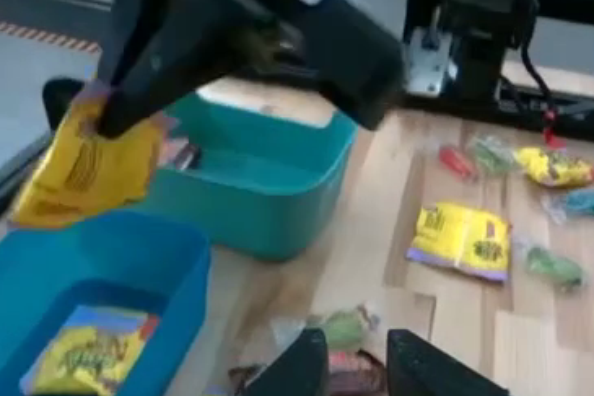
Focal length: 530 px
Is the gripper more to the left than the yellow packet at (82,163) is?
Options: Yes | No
No
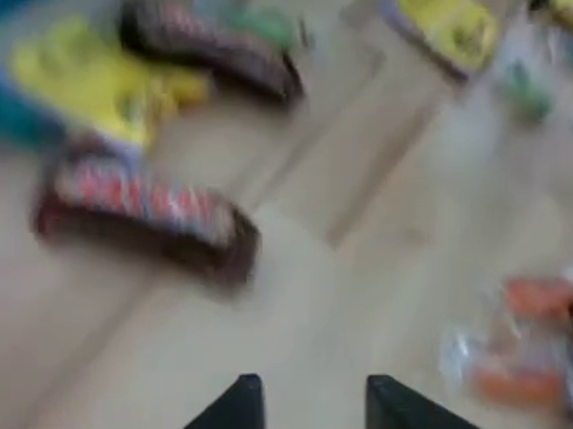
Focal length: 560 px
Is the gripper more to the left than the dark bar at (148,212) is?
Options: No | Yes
No
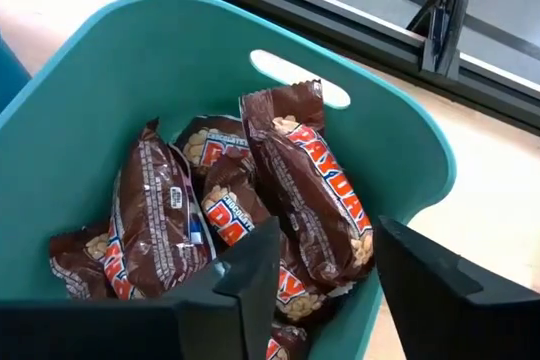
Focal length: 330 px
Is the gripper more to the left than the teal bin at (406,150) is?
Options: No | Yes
Yes
